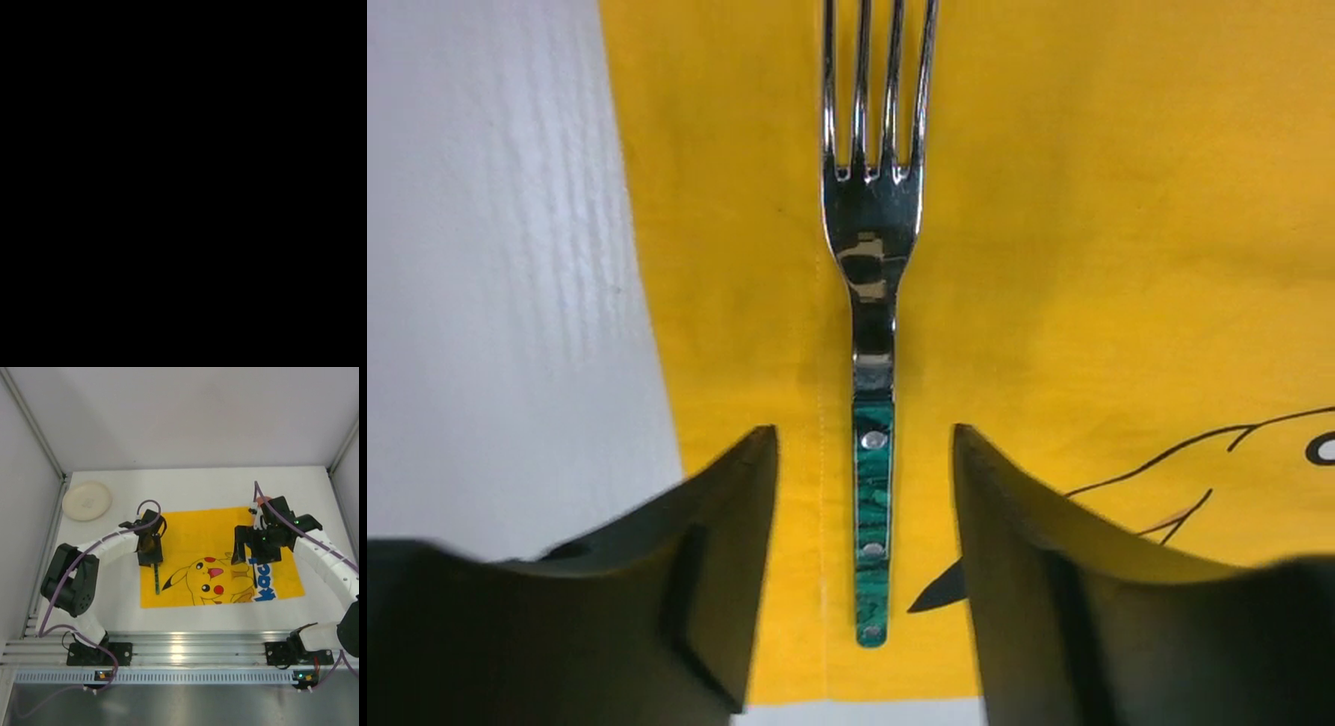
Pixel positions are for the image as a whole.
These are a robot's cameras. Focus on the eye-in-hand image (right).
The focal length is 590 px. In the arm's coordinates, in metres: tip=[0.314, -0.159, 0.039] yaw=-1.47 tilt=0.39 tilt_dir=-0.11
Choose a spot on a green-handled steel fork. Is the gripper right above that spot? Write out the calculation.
Green-handled steel fork: pixel (873, 302)
Where the gripper would land: (857, 403)
Error right in the picture ≈ 0.005 m
Error up in the picture ≈ 0.029 m
Picture right, in the arm's axes = (cos(yaw), sin(yaw)) = (cos(-1.47), sin(-1.47)) = (0.101, -0.995)
Picture up, in the arm's axes = (-sin(yaw), cos(yaw)) = (0.995, 0.101)
Move = error right * picture right + error up * picture up = 0.005 * (0.101, -0.995) + 0.029 * (0.995, 0.101) = (0.029, -0.002) m
Target = tip + move = (0.314, -0.159) + (0.029, -0.002) = (0.343, -0.161) m
Length of the move = sqrt(0.029^2 + (-0.002)^2) = 0.029 m
Lined up (within 0.02 m)? 0.029 >= 0.02, so no
